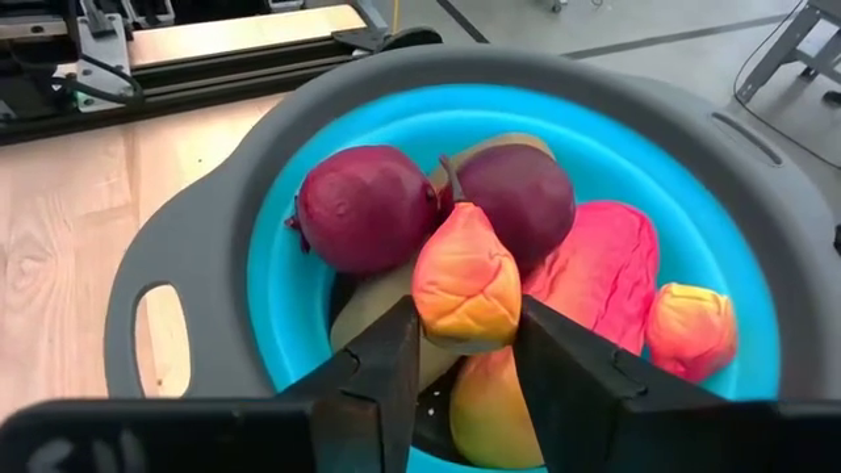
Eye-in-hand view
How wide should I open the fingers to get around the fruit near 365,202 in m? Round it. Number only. 0.04
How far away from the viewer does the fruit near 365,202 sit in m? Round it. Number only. 0.14
